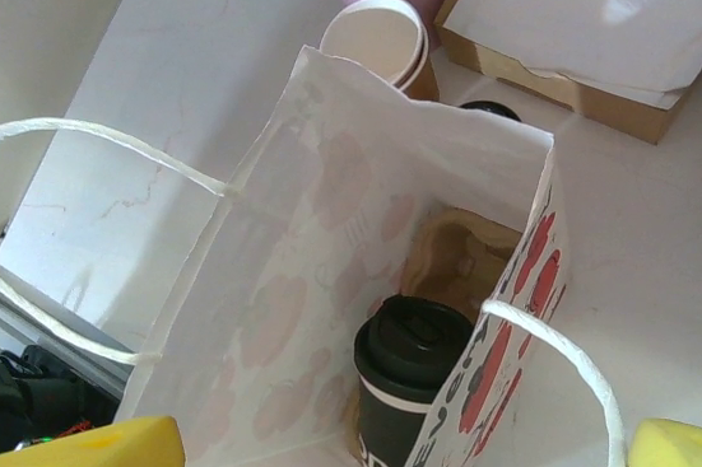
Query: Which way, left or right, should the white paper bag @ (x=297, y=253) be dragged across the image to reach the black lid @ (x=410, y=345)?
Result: Right
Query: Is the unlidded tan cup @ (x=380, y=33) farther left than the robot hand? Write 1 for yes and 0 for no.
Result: 1
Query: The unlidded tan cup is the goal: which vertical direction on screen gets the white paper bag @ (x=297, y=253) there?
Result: Up
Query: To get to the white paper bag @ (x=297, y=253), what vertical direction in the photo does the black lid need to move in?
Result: Up
